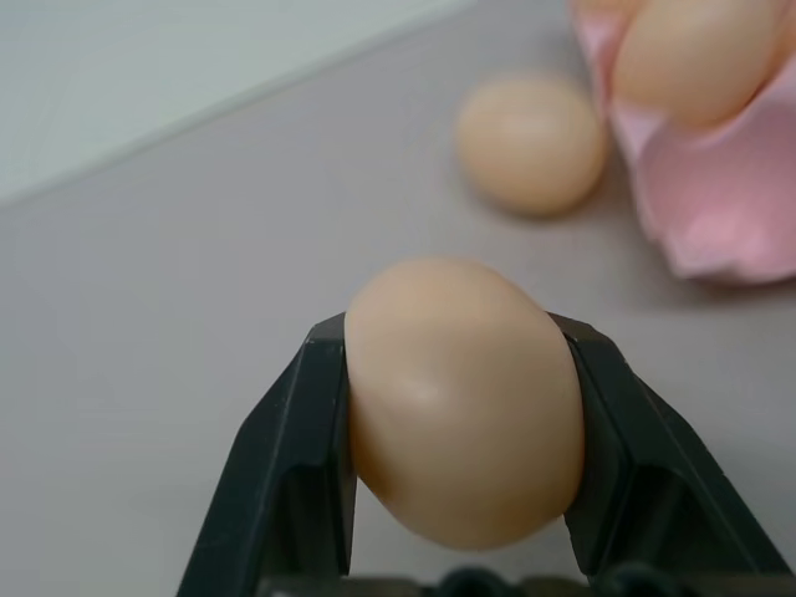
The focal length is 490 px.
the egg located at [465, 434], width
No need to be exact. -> 3 centimetres
